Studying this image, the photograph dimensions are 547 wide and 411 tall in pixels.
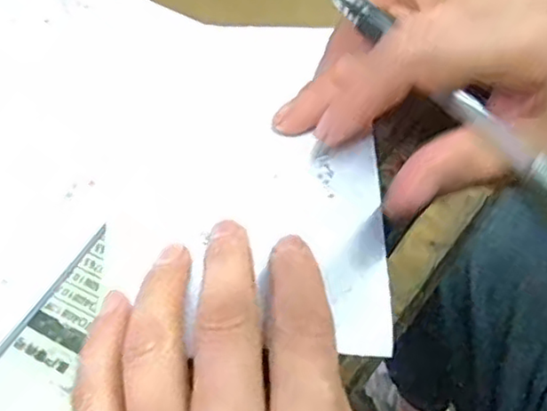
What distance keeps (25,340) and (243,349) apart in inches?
3.37

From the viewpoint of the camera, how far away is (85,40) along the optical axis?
0.930 feet

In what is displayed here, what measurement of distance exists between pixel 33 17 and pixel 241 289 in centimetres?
17.0

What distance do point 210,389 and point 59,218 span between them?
0.321 feet

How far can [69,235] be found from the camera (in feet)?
0.781

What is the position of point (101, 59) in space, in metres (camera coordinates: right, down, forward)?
(-0.072, -0.062, 0.279)

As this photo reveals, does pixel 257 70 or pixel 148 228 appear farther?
pixel 257 70

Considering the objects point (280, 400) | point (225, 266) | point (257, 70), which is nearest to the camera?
point (280, 400)

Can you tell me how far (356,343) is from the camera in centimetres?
20.8

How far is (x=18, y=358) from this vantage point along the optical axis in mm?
222

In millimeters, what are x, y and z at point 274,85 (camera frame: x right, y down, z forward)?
(1, -48, 262)

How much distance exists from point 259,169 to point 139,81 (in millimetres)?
67

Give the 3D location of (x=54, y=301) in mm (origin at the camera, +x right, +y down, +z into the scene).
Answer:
(-76, 33, 231)

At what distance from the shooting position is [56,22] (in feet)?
0.946

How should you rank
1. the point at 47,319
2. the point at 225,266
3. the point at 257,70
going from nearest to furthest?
the point at 225,266, the point at 47,319, the point at 257,70

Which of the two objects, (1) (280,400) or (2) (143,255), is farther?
(2) (143,255)

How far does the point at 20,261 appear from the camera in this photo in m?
0.232

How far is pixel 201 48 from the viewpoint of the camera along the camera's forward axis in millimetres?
279

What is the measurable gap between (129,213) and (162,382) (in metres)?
0.078

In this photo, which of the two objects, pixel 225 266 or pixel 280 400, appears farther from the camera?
pixel 225 266

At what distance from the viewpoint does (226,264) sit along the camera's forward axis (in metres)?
0.208

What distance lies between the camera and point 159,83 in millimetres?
271
